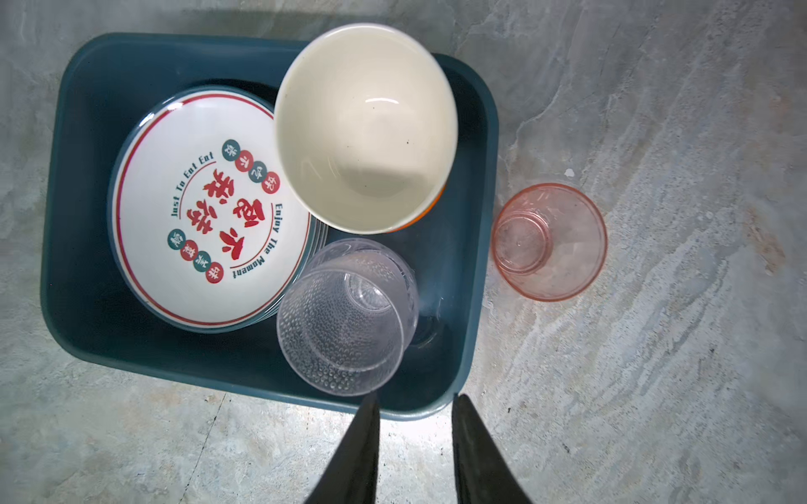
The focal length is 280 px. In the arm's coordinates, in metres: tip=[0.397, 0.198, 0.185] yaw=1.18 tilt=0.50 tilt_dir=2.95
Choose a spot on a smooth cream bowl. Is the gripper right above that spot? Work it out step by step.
Smooth cream bowl: pixel (365, 109)
Where the gripper would land: (431, 308)
Error right in the picture ≈ -0.046 m
Error up in the picture ≈ 0.150 m
Picture right, in the arm's axes = (cos(yaw), sin(yaw)) = (cos(1.18), sin(1.18)) = (0.381, 0.925)
Picture up, in the arm's axes = (-sin(yaw), cos(yaw)) = (-0.925, 0.381)
Move = error right × picture right + error up × picture up = -0.046 × (0.381, 0.925) + 0.150 × (-0.925, 0.381) = (-0.156, 0.015) m
Target = tip + move = (0.397, 0.198) + (-0.156, 0.015) = (0.241, 0.213) m
Length of the move = √((-0.156)² + 0.015²) = 0.157 m
Lined up (within 0.02 m)? 0.157 ≥ 0.02, so no
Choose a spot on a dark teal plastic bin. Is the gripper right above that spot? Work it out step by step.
Dark teal plastic bin: pixel (124, 72)
Where the gripper would land: (431, 308)
Error right in the picture ≈ -0.257 m
Error up in the picture ≈ 0.195 m
Picture right, in the arm's axes = (cos(yaw), sin(yaw)) = (cos(1.18), sin(1.18)) = (0.381, 0.925)
Picture up, in the arm's axes = (-sin(yaw), cos(yaw)) = (-0.925, 0.381)
Move = error right × picture right + error up × picture up = -0.257 × (0.381, 0.925) + 0.195 × (-0.925, 0.381) = (-0.278, -0.163) m
Target = tip + move = (0.397, 0.198) + (-0.278, -0.163) = (0.119, 0.035) m
Length of the move = √((-0.278)² + (-0.163)²) = 0.322 m
Lined up (within 0.02 m)? 0.322 ≥ 0.02, so no
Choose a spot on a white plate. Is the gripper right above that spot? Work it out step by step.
White plate: pixel (211, 228)
Where the gripper would land: (431, 308)
Error right in the picture ≈ -0.203 m
Error up in the picture ≈ 0.072 m
Picture right, in the arm's axes = (cos(yaw), sin(yaw)) = (cos(1.18), sin(1.18)) = (0.381, 0.925)
Picture up, in the arm's axes = (-sin(yaw), cos(yaw)) = (-0.925, 0.381)
Move = error right × picture right + error up × picture up = -0.203 × (0.381, 0.925) + 0.072 × (-0.925, 0.381) = (-0.144, -0.160) m
Target = tip + move = (0.397, 0.198) + (-0.144, -0.160) = (0.253, 0.038) m
Length of the move = √((-0.144)² + (-0.160)²) = 0.215 m
Lined up (within 0.02 m)? 0.215 ≥ 0.02, so no
